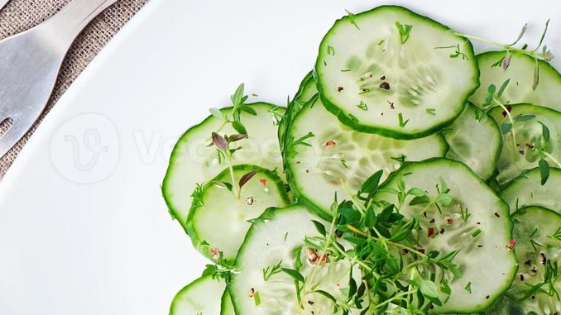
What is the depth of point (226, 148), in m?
0.674
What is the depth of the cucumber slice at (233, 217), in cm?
66.6
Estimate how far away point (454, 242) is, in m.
0.642
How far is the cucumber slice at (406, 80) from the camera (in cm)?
65.7
